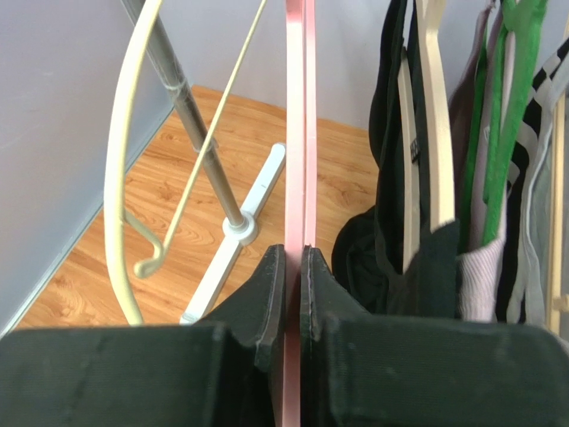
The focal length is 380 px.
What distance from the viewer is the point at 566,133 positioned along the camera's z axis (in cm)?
27.9

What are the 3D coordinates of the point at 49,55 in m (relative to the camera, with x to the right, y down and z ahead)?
(-0.381, -0.256, 0.619)

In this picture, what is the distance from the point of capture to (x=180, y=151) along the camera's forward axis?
0.793m

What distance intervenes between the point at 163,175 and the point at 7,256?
11.74 inches

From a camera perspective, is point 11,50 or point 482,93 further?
point 11,50

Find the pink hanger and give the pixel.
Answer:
(301, 134)

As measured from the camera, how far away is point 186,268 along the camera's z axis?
66.5 cm

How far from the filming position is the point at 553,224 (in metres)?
0.245

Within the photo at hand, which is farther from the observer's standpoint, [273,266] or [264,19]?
[264,19]

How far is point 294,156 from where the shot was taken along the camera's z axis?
0.137 m

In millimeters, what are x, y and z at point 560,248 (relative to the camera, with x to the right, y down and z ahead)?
(177, 22, 239)

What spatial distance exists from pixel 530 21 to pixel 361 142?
56.1cm

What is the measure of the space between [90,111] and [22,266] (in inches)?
12.15

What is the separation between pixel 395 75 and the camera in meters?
0.368

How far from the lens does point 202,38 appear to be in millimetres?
747

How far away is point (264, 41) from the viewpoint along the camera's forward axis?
683 millimetres

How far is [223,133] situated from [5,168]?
1.258ft

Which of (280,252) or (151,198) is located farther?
(151,198)
